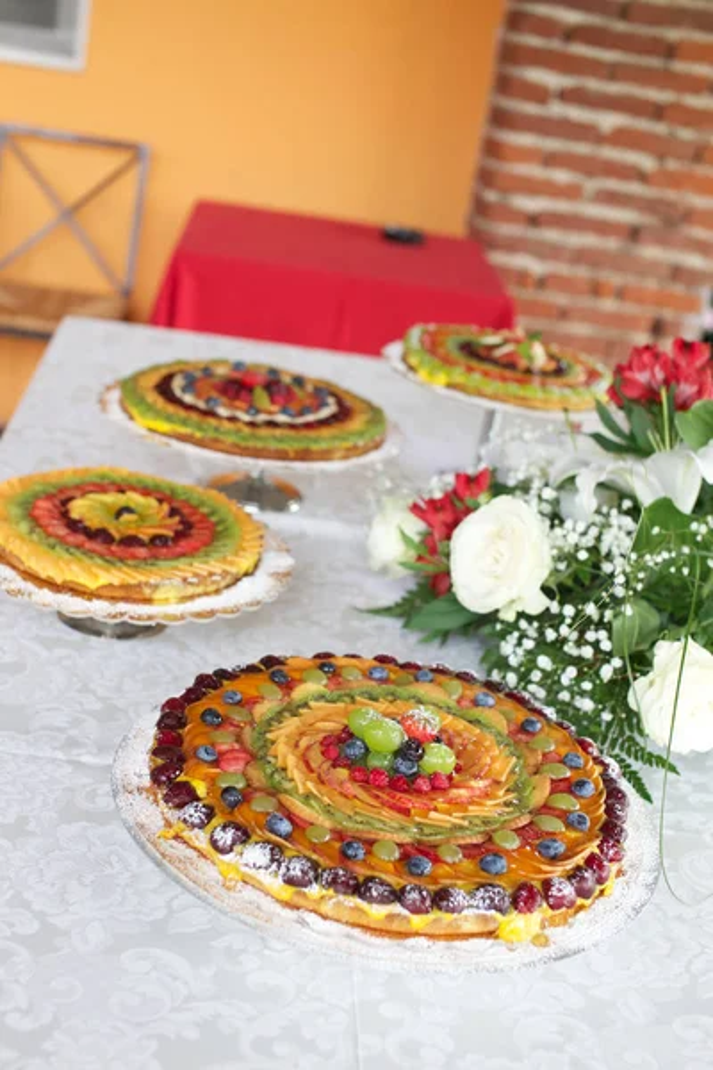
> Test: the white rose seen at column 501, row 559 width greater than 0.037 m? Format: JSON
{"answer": true}
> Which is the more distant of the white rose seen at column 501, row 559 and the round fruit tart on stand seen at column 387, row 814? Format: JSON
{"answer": "white rose"}
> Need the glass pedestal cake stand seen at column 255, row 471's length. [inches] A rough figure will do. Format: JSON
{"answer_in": 12}
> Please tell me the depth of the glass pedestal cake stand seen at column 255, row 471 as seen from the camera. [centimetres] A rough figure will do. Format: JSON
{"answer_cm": 218}
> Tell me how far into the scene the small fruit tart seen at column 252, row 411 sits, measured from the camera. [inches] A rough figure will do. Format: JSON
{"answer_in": 83}
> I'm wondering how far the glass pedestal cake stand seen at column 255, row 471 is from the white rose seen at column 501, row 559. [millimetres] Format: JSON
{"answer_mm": 501}
